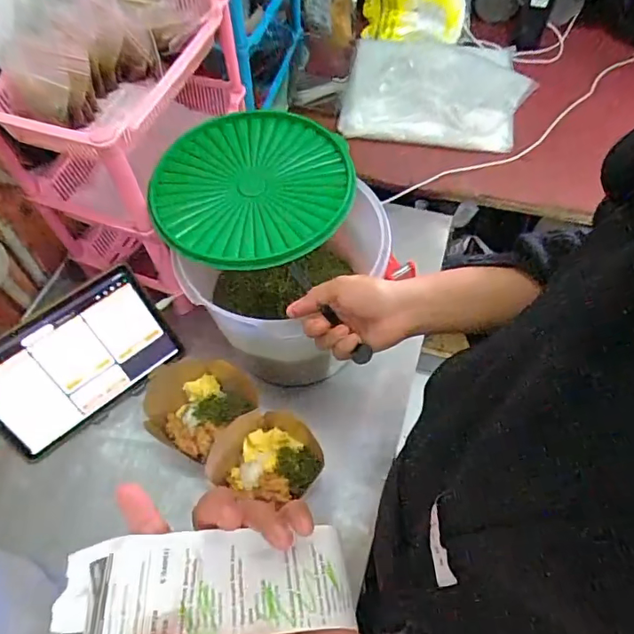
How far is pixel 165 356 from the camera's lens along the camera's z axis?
746 mm

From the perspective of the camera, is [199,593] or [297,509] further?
[297,509]

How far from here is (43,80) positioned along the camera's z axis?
0.542 metres

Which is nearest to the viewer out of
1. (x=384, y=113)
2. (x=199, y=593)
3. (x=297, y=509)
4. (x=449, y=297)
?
(x=199, y=593)

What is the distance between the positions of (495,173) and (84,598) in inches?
36.06

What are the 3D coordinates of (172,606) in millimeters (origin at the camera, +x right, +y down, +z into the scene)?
(-73, 147, 251)

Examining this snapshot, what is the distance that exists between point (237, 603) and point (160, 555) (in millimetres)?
48

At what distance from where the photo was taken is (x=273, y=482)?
609mm

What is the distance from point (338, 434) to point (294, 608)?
16.24 inches

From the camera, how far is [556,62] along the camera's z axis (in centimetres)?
105.7

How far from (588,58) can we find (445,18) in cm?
32.6

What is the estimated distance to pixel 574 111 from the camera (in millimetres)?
993

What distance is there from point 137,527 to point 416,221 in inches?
30.04

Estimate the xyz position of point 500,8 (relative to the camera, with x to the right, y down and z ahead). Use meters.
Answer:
(0.408, -0.687, 1.101)

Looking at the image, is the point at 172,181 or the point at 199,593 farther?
the point at 172,181

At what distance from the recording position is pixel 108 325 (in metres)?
0.697

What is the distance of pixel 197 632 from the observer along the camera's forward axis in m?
0.248

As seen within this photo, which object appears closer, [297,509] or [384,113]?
[297,509]

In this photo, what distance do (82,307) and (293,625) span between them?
542 millimetres

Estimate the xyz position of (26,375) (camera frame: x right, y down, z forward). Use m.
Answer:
(-0.383, 0.077, 0.651)

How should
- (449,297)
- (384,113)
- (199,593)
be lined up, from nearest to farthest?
(199,593), (449,297), (384,113)

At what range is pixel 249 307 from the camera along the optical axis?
715 mm

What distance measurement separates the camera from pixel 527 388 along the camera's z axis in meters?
0.385
